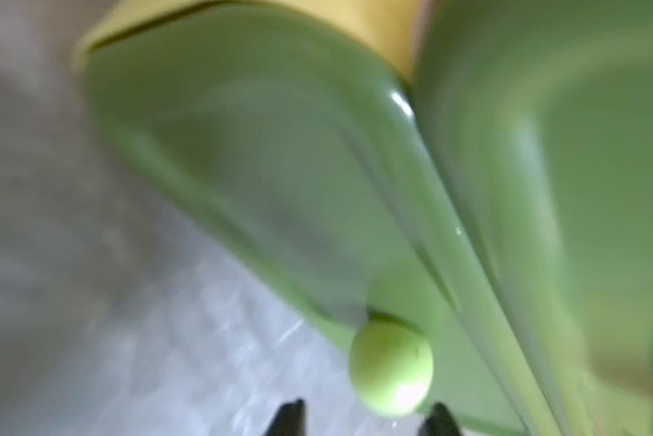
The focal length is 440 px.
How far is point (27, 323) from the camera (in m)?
0.09
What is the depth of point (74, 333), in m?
0.09
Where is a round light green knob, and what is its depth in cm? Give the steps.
Position in the image: (388, 358)
Edge pixels: (349, 358), (431, 379)
Apparent size = sqrt((431 - 349)^2 + (379 - 358)^2) = 85 px
Physical size: about 2.3 cm
Depth = focal length * physical size / apparent size = 440 * 2.3 / 85 = 11.9 cm
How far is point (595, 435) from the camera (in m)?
0.13
